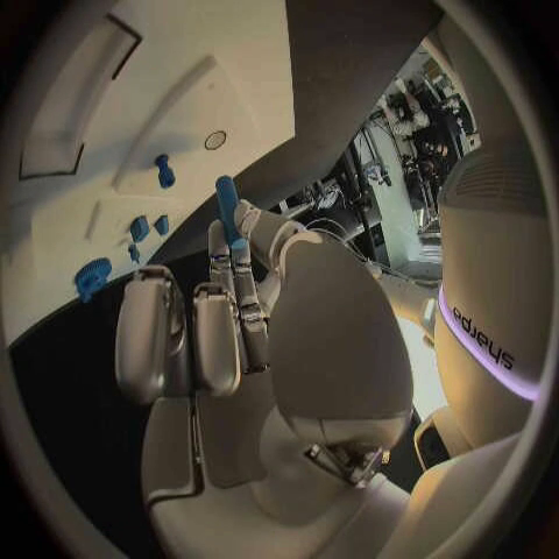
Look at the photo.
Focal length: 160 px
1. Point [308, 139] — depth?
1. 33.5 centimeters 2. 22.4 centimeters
2. 22.4 centimeters
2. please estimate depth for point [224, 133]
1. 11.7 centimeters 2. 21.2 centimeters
1. 11.7 centimeters
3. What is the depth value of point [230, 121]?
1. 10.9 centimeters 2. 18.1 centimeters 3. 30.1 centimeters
1. 10.9 centimeters
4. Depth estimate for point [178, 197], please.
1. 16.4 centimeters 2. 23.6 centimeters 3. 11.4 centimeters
1. 16.4 centimeters
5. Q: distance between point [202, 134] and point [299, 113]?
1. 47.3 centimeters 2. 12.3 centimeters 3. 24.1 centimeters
2. 12.3 centimeters
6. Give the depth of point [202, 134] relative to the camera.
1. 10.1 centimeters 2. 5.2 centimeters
1. 10.1 centimeters
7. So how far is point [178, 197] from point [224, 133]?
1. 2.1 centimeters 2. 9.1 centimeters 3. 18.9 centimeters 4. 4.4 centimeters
2. 9.1 centimeters
